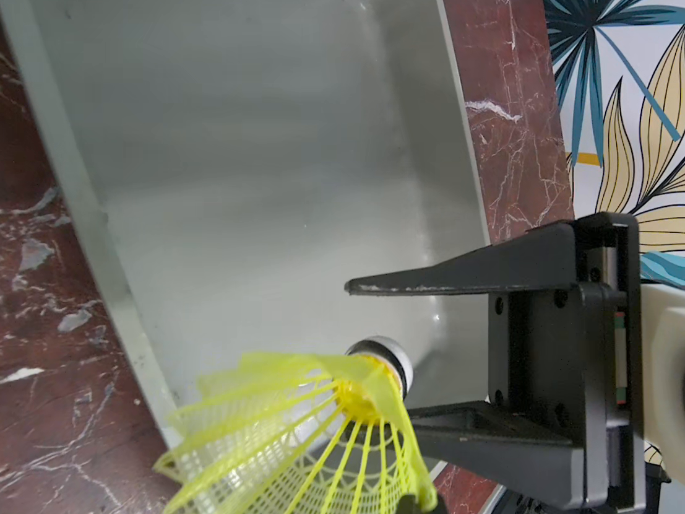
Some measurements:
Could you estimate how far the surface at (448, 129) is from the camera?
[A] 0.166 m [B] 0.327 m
B
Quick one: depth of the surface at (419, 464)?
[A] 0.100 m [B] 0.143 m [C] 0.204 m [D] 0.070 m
A
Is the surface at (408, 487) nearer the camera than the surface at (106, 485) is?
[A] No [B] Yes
B
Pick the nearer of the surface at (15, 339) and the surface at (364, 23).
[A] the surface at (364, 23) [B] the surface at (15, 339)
B
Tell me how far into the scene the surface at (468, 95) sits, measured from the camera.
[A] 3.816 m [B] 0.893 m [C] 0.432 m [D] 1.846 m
C
